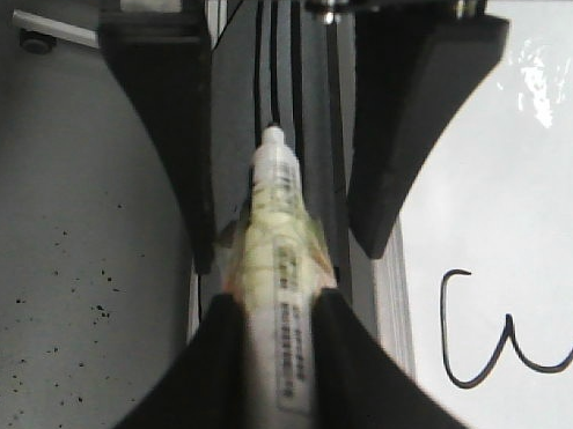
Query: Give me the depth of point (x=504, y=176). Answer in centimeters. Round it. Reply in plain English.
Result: Point (x=504, y=176) has a depth from the camera of 32 cm.
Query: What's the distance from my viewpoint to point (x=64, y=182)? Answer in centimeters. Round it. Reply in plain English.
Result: The z-distance from the camera to point (x=64, y=182) is 109 cm.
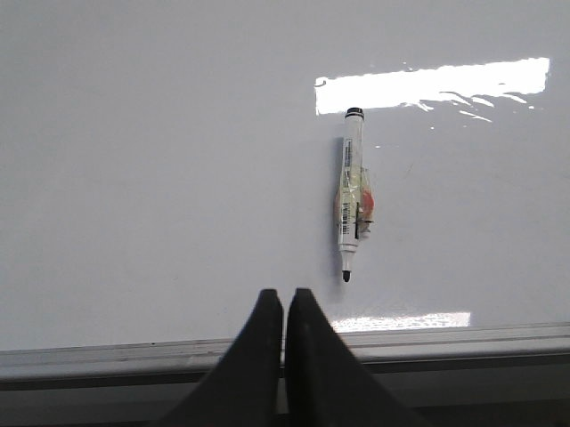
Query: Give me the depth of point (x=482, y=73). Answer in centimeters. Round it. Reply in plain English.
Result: Point (x=482, y=73) has a depth from the camera of 39 cm.
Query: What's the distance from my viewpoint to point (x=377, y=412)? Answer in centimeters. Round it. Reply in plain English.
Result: The z-distance from the camera to point (x=377, y=412) is 6 cm.
